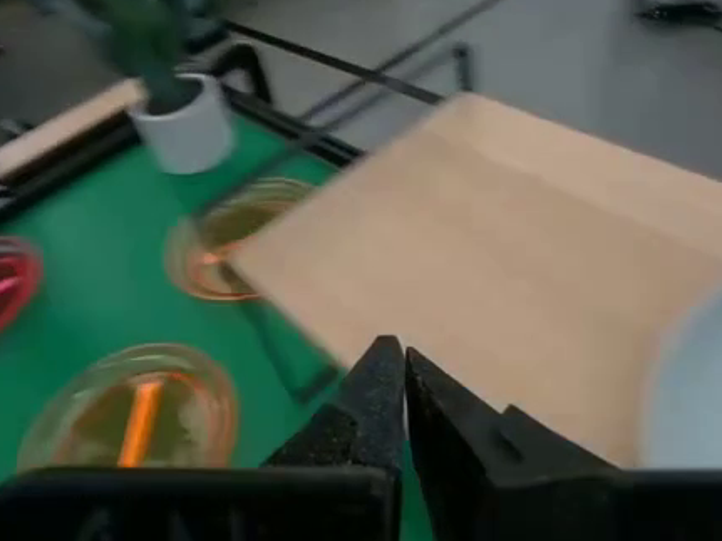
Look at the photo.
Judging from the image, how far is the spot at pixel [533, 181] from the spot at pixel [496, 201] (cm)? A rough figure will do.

Estimated: 2 cm.

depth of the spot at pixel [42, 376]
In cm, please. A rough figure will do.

That's 43 cm.

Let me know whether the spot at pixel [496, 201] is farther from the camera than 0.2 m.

yes

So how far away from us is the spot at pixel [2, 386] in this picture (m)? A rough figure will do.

0.43 m or so.

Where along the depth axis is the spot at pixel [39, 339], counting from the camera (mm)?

About 458 mm.

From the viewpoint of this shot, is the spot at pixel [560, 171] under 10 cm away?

no

